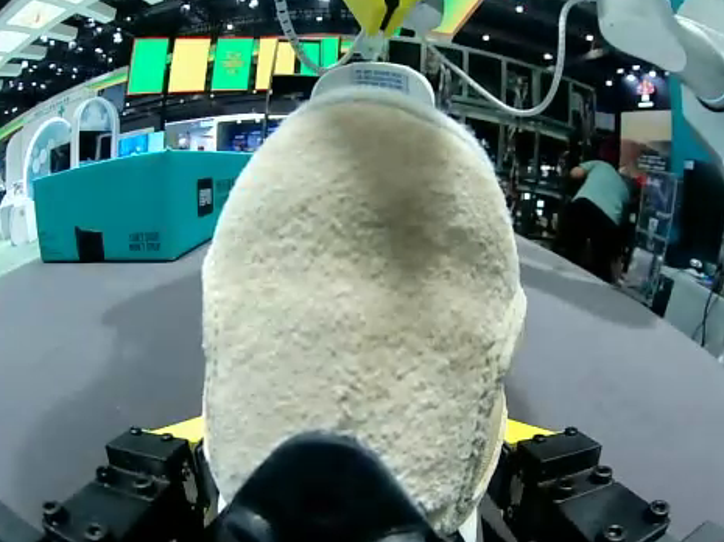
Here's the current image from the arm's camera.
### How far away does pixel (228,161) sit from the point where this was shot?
Approx. 514 millimetres

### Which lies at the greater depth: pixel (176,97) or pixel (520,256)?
Pixel (176,97)

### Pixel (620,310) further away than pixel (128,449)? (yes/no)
Yes

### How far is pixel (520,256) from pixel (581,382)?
Approx. 373 millimetres

